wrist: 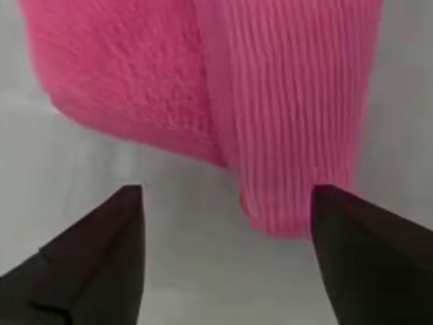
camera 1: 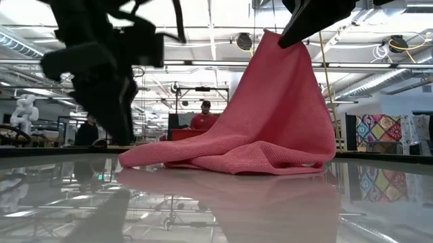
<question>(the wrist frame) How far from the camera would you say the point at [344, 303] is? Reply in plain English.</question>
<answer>Somewhere near 9.5 cm.</answer>
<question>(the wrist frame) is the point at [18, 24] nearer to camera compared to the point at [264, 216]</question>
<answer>no</answer>
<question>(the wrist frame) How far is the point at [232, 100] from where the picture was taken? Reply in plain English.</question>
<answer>12.9 cm, roughly.</answer>
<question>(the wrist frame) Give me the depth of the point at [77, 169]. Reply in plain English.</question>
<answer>Its depth is about 16.0 cm.</answer>
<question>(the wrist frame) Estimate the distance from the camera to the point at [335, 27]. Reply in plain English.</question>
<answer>Estimated at 12.5 cm.</answer>
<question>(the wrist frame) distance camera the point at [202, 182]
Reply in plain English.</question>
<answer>The camera is 15.8 cm from the point at [202, 182].</answer>
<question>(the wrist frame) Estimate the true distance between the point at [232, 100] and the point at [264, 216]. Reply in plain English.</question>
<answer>~3.2 cm</answer>
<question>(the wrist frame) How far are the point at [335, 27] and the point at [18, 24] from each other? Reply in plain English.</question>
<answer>It comes to 10.1 cm.</answer>
